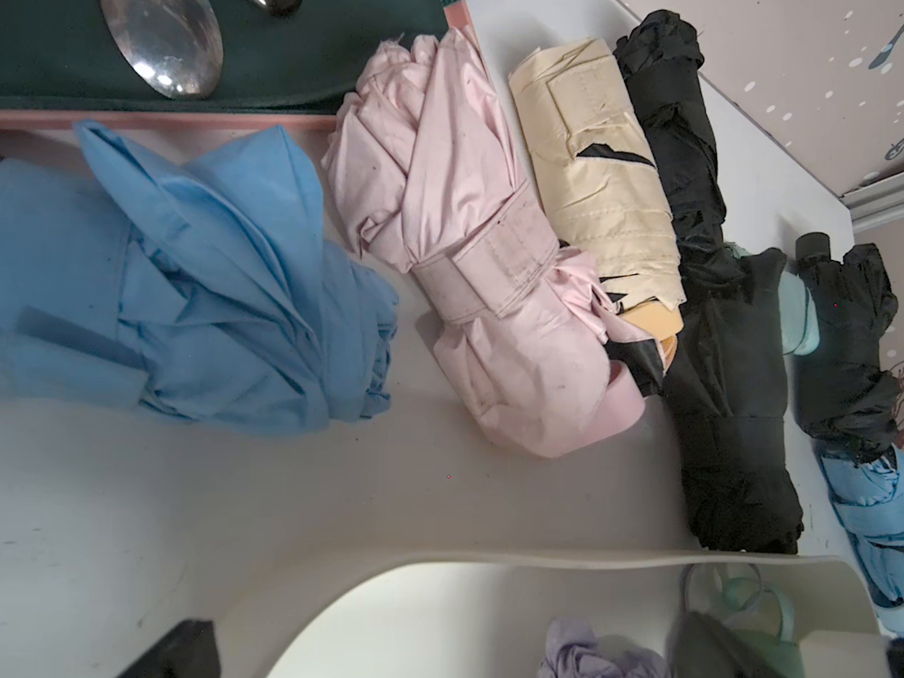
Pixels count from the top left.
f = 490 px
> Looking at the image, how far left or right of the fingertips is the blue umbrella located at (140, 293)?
7.8 cm to the left
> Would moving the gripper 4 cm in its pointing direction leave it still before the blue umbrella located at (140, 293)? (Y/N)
Y
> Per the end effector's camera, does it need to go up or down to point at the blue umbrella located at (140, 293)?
up
